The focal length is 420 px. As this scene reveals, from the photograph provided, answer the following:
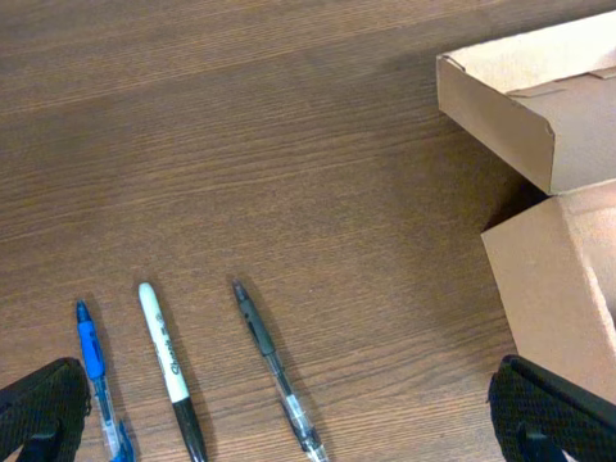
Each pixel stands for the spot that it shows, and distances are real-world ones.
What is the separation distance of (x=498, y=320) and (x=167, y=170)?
26.9 centimetres

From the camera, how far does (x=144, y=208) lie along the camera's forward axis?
12.59 inches

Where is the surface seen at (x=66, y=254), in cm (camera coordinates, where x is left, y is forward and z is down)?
(18.7, 31.5, 1.8)

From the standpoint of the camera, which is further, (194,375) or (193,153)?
(193,153)

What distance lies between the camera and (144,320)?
303 millimetres

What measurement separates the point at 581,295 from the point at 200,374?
0.239 meters

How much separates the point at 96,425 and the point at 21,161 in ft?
0.715

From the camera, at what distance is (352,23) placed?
344 millimetres

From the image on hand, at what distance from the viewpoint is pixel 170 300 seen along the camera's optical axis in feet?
1.000

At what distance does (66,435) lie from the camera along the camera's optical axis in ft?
0.280

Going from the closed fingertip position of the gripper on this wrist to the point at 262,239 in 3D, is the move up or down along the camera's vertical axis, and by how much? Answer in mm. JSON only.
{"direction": "up", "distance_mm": 28}

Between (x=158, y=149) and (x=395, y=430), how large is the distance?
272mm

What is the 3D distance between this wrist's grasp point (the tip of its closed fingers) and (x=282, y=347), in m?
0.206

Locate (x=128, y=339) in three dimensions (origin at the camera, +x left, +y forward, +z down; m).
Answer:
(0.131, 0.300, 0.079)

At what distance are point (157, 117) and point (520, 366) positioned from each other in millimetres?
322

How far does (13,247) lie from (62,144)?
0.296ft

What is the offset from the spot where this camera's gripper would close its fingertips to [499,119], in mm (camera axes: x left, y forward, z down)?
(-110, 138, -96)

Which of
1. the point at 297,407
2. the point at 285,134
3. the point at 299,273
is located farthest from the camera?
the point at 285,134

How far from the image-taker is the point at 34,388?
75mm

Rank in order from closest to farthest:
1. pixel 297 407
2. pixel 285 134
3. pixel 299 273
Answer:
pixel 297 407
pixel 299 273
pixel 285 134

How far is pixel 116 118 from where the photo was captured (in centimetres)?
33.6

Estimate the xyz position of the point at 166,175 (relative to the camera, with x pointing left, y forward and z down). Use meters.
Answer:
(0.112, 0.325, -0.044)

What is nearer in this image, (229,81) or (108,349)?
(108,349)

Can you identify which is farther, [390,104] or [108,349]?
[390,104]

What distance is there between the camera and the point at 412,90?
0.330 meters

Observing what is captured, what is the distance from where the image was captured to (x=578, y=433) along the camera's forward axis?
0.069m

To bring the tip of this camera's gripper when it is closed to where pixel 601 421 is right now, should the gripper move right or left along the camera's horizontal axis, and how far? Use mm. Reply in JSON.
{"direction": "right", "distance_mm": 49}
